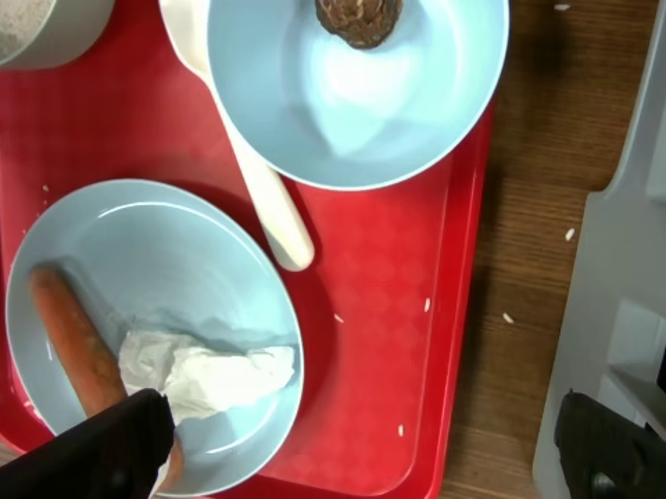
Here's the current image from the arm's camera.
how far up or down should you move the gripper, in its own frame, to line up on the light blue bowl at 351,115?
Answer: Up: 39 mm
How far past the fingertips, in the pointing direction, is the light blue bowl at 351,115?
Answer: 156 mm
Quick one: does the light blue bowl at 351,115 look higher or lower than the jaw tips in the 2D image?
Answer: Higher
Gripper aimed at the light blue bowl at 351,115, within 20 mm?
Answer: No
